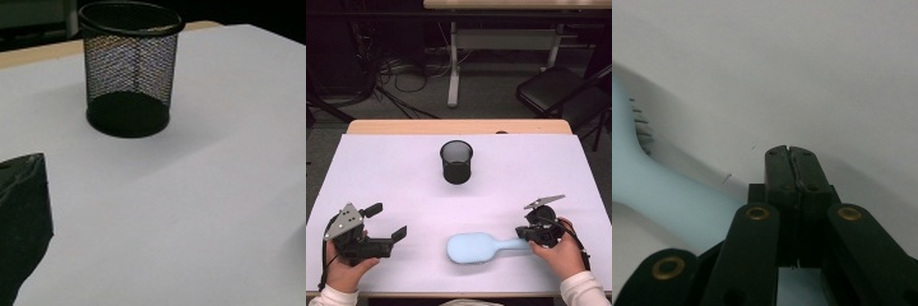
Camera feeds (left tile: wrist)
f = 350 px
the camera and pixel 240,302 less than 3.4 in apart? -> no
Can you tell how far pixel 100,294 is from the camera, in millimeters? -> Depth: 203 mm.
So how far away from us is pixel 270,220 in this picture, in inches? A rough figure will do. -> The camera is 10 in from pixel 270,220.
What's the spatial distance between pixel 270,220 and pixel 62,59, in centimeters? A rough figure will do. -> Around 34 cm.
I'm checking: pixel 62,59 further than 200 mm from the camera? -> yes
